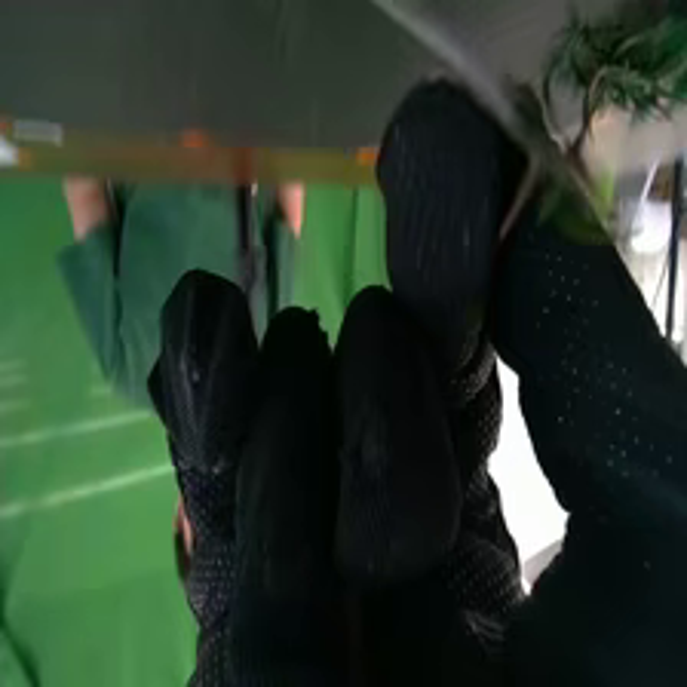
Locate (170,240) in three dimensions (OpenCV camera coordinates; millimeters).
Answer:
(-383, -123, 748)

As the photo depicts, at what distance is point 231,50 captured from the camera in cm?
17.8

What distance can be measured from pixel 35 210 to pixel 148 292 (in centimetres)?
57.2

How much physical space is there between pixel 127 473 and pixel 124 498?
50 mm

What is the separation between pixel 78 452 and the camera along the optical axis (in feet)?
3.62

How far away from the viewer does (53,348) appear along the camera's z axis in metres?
1.05

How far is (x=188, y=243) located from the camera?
758 millimetres

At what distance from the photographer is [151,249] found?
0.74 meters

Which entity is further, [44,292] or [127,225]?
[44,292]

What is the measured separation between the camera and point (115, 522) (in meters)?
1.17

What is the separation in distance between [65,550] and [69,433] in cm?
21.7

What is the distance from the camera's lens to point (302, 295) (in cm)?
136.4

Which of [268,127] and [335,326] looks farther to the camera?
[335,326]

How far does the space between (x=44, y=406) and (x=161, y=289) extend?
620 mm

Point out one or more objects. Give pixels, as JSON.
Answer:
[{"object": "sprig", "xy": [621, 69]}]

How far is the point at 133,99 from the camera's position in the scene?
0.21 m

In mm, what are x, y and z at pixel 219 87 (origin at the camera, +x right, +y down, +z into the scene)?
(-76, -85, 205)

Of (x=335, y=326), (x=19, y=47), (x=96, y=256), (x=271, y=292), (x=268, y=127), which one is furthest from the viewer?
(x=335, y=326)
